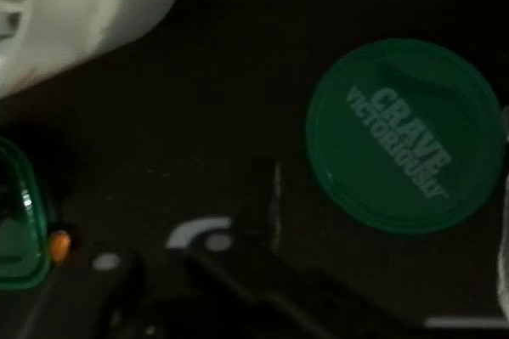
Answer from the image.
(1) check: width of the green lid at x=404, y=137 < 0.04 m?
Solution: no
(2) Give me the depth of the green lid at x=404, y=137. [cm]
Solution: 27 cm
